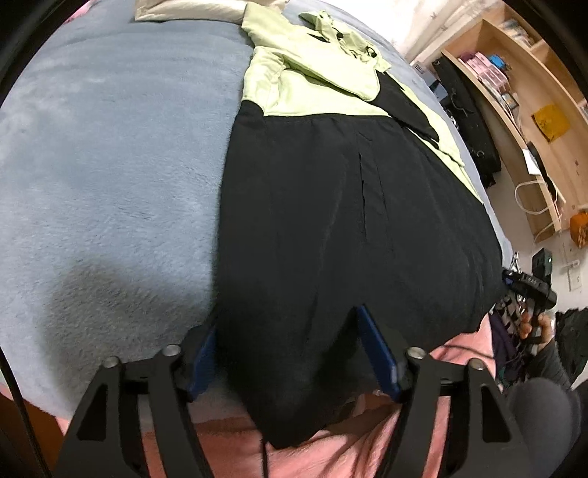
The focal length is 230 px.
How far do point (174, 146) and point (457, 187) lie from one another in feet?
1.509

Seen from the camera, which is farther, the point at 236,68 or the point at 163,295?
the point at 236,68

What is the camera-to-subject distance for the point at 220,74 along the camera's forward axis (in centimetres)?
17.1

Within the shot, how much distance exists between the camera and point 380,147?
225 mm

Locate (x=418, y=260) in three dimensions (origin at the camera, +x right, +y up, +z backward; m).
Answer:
(0.109, -0.010, -0.175)

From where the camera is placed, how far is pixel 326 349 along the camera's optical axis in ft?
0.377

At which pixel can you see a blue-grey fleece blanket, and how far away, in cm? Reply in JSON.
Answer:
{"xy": [110, 154], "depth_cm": 10.3}

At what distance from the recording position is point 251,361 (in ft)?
0.317

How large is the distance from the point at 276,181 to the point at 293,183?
1.2 centimetres

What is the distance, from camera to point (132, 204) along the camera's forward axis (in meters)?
0.103

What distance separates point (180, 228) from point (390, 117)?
0.348 meters

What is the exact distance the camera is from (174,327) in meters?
0.097

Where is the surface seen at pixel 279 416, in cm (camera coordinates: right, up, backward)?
(-0.7, -8.8, -9.4)

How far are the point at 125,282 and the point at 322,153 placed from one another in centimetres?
16.1

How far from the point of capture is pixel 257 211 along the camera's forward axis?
0.124 meters

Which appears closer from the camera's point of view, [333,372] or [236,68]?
[333,372]

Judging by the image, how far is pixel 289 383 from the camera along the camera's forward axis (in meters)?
0.100

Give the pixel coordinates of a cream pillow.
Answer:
(191, 9)

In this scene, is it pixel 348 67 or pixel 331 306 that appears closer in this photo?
pixel 331 306
